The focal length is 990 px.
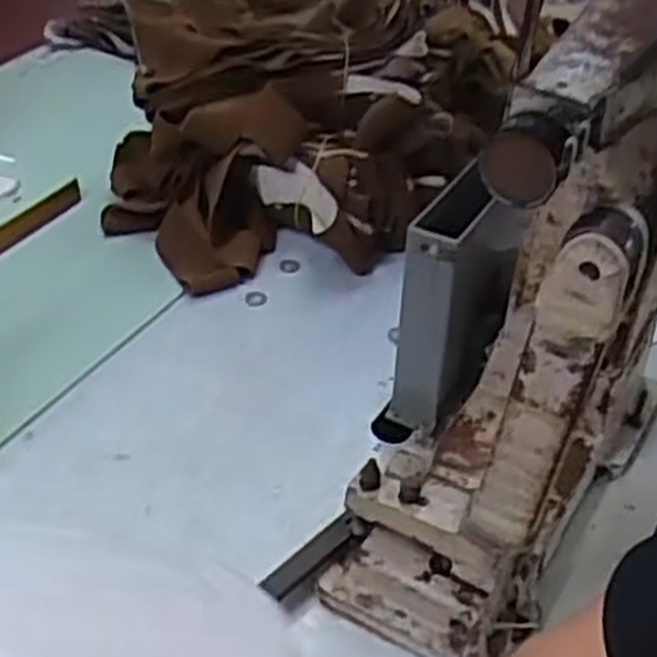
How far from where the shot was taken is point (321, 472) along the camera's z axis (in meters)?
0.827

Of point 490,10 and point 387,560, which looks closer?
point 387,560

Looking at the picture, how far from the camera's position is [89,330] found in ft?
3.256

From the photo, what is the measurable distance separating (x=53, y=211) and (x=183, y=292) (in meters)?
0.187

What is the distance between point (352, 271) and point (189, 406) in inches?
9.86

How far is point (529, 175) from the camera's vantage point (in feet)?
1.640

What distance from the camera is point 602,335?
0.526 meters

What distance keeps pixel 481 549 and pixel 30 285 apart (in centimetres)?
55.7

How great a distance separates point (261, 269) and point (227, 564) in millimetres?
379

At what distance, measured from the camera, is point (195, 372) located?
35.77 inches

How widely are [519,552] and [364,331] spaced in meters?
0.372

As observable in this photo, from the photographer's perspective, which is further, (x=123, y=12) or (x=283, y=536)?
(x=123, y=12)

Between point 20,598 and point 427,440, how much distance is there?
0.357 metres

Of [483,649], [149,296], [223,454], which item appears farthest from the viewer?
[149,296]

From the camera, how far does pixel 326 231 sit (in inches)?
39.22

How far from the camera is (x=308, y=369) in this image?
93.0 centimetres

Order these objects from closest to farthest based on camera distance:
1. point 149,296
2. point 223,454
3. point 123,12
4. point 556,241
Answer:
point 556,241 → point 223,454 → point 149,296 → point 123,12

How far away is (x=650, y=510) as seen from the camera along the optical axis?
2.663ft

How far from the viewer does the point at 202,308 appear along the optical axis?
3.224 feet

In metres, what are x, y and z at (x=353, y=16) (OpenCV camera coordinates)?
(0.027, -0.336, 1.071)

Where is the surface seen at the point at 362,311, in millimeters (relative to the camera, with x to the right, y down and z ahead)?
(35, -17, 1001)

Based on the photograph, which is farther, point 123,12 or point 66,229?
point 123,12

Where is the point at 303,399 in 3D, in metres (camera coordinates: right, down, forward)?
(-0.023, 0.065, 0.901)
